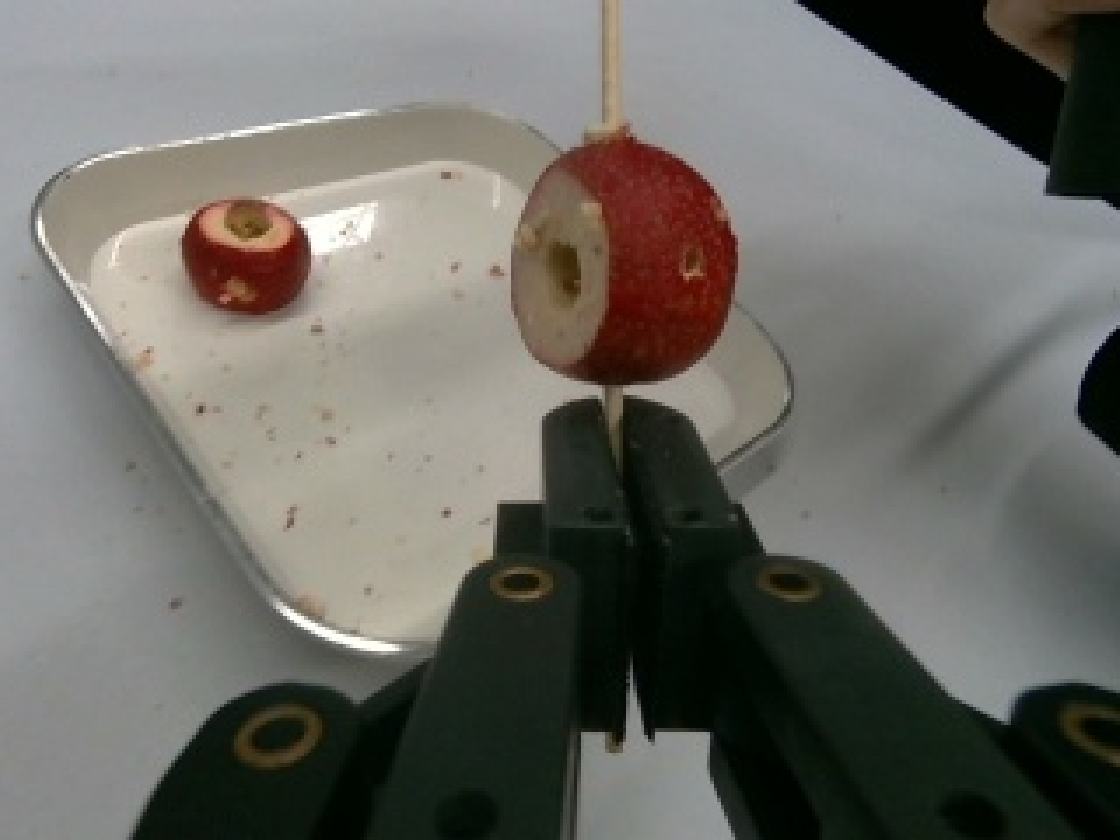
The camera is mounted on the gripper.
Check whether the width of the red cored fruit @ [246, 243] is under 46 mm. Return a boolean.
=> true
What's the distance from my viewpoint to the red cored fruit @ [246, 243]? [millimetres] Number only.
=> 176
How far into the scene is the white tray, counting from the camera? [millimetres] Number only.
=> 176
